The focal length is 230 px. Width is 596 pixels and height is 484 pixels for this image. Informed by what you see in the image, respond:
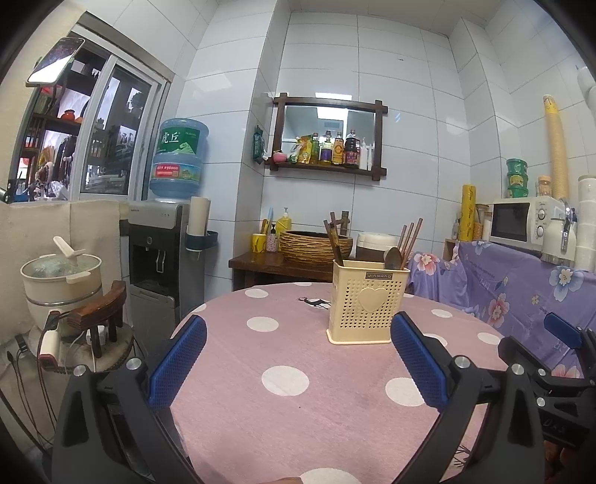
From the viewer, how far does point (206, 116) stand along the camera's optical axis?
104.7 centimetres

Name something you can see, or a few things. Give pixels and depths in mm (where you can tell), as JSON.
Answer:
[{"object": "water dispenser", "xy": [163, 238]}, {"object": "woven basket", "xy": [314, 245], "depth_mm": 1040}, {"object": "pink polka-dot round table", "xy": [283, 379], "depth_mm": 298}, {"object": "pot", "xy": [61, 275]}, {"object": "cream perforated utensil holder", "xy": [367, 302], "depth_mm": 399}]

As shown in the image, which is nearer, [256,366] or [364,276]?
[256,366]

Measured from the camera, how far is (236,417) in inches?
8.25

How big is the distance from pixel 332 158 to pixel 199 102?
883 millimetres

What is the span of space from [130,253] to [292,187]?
3.423ft

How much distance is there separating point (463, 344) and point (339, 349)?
0.972 feet

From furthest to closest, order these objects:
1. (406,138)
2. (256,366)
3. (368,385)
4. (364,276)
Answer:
(406,138) > (364,276) > (256,366) > (368,385)

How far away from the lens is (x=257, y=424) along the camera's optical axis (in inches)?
8.02

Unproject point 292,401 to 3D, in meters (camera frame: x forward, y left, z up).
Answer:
(0.252, 0.008, -0.198)

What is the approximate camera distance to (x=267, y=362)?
338mm

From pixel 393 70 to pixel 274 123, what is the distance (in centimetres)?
102.6

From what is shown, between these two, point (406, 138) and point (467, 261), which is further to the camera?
point (406, 138)

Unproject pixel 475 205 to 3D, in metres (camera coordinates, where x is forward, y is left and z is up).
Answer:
(1.094, -1.106, 0.277)

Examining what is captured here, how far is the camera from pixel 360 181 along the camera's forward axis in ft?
4.55

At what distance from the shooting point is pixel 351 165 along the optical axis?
4.179 feet

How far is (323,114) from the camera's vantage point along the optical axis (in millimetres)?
1358

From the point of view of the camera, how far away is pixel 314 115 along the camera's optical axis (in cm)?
136.6
